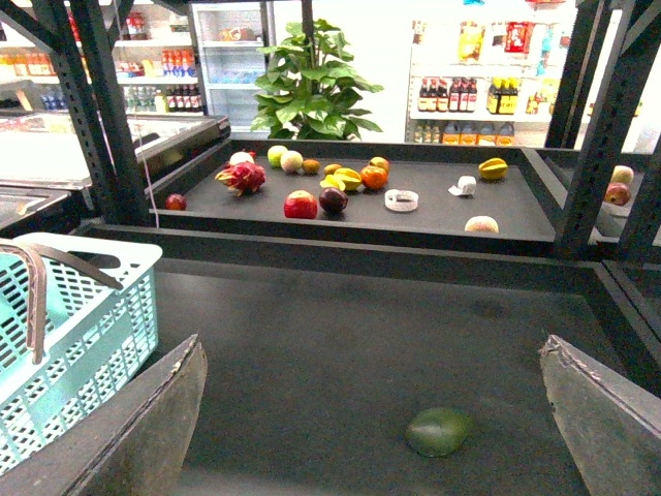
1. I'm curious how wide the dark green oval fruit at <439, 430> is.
Approx. 66mm
